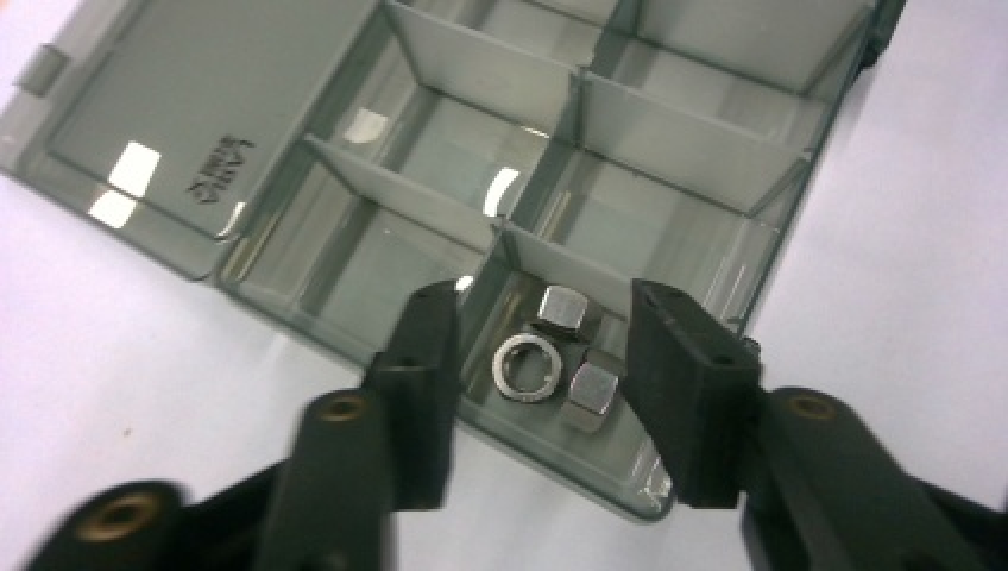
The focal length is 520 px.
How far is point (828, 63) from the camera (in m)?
0.155
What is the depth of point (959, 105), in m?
0.168
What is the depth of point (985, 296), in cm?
15.5
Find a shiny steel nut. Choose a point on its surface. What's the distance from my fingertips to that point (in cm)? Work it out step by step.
Where the fingertips would meet: pixel (551, 315), depth ~ 11.2 cm
Shiny steel nut: pixel (569, 315), depth ~ 14.7 cm
Ahead = object depth - fingertip depth = 14.7 - 11.2 = 3.5 cm
Right of the fingertips ~ 0.9 cm
Down from the fingertips ~ 0.2 cm
Total distance = sqrt(ahead**2 + right**2 + down**2) = sqrt(3.5**2 + 0.9**2 + 0.2**2) = 3.6 cm
